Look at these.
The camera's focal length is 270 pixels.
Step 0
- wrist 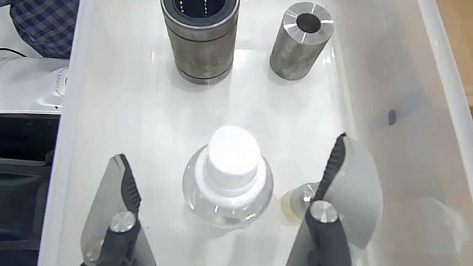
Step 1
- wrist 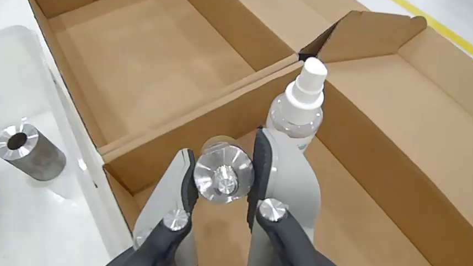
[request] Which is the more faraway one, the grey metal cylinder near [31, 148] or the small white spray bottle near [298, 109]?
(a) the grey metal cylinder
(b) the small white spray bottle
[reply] a
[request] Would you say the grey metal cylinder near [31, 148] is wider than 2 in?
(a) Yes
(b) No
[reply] b
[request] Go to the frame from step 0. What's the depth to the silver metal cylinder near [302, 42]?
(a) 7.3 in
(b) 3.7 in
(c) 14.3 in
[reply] a
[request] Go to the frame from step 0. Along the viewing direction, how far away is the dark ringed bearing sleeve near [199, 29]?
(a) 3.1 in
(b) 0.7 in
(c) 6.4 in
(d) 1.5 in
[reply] c
